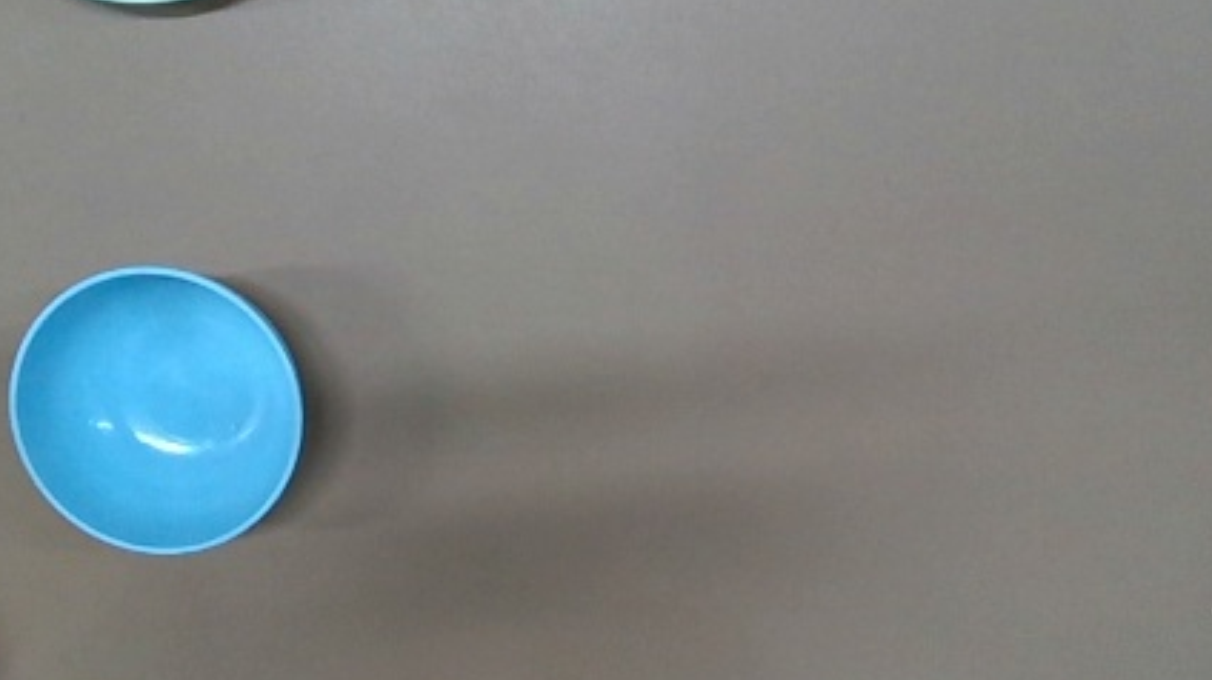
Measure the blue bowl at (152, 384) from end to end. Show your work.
True span ≈ 13.2 cm
Edges: (12, 410), (301, 410)
Span in pixels = 301 - 12 = 289 px
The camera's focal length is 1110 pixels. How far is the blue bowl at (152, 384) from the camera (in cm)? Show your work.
Distance = focal length · true span / span in pixels = 1110 · 13.2 / 289 = 50.7 cm
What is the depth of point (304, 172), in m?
0.531
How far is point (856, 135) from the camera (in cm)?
52.0
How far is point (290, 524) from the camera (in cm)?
56.5
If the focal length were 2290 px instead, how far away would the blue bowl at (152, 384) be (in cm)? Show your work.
Distance = focal length · true span / span in pixels = 2290 · 13.2 / 289 = 104.6 cm
